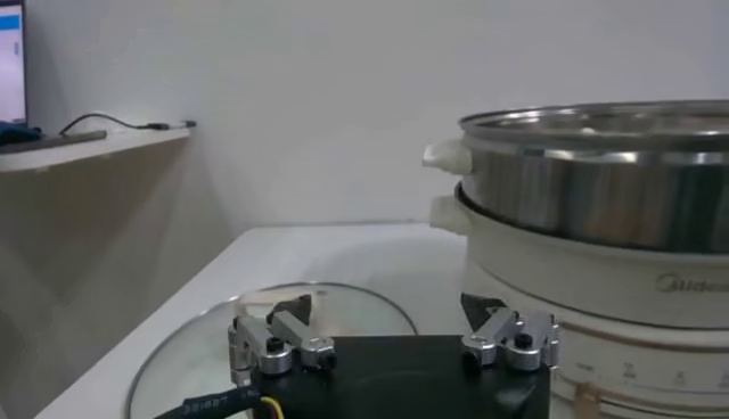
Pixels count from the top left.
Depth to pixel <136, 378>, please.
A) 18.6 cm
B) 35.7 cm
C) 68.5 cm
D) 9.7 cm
B
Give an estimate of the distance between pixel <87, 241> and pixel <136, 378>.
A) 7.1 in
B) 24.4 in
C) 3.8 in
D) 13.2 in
B
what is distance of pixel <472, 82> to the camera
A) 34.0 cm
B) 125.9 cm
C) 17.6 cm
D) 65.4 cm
D
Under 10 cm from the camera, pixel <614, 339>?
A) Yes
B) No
B
